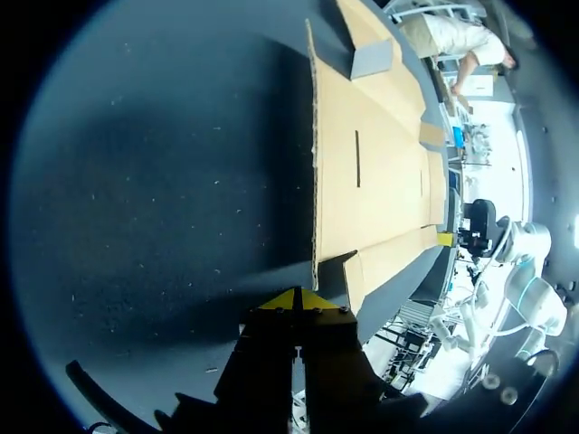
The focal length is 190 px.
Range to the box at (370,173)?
14.3 centimeters
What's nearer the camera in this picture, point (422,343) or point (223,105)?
point (223,105)
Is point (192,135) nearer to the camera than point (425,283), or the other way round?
point (192,135)
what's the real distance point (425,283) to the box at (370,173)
124.2 centimeters
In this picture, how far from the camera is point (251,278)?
8.5 centimeters
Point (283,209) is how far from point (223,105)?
5.8 centimeters
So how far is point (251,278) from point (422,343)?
216.4 centimeters
